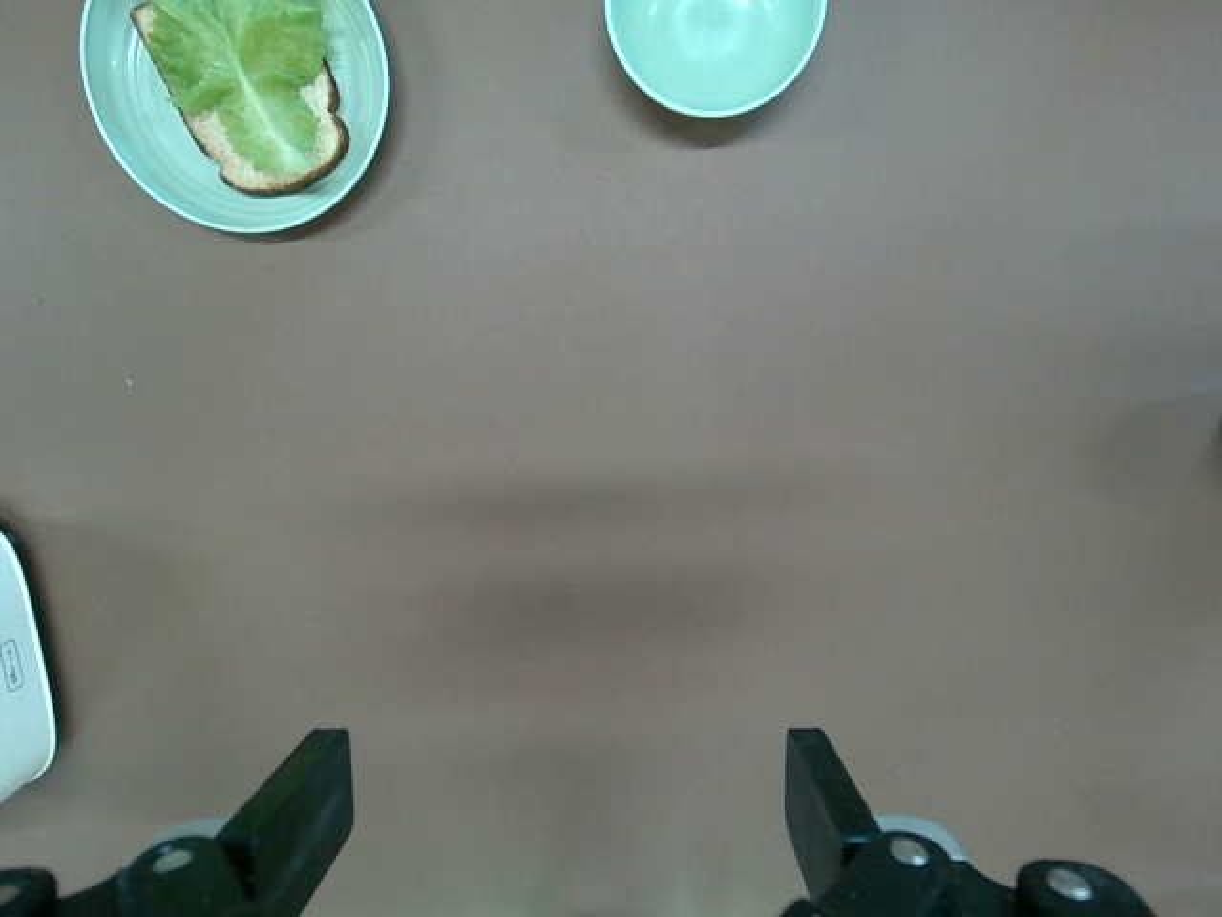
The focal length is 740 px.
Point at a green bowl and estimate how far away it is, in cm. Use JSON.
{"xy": [716, 46], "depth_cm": 49.1}
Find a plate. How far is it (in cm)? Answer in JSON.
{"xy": [115, 115], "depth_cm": 49.4}
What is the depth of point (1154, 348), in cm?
54.2
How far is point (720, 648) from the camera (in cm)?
59.2
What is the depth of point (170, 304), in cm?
53.5
